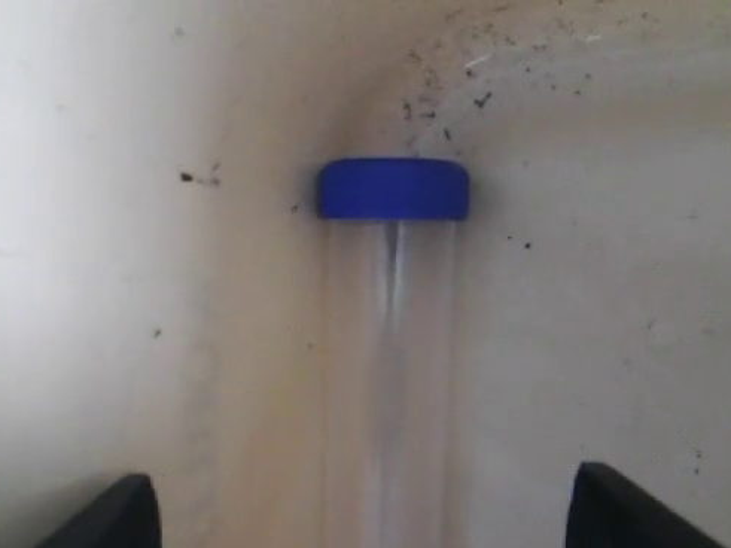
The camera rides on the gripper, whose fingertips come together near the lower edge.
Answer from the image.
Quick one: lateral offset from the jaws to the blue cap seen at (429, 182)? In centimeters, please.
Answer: 1.5 cm to the right
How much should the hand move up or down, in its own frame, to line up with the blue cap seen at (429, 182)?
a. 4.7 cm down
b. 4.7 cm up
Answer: b
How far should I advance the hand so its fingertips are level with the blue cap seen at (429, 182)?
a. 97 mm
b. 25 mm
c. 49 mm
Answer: c
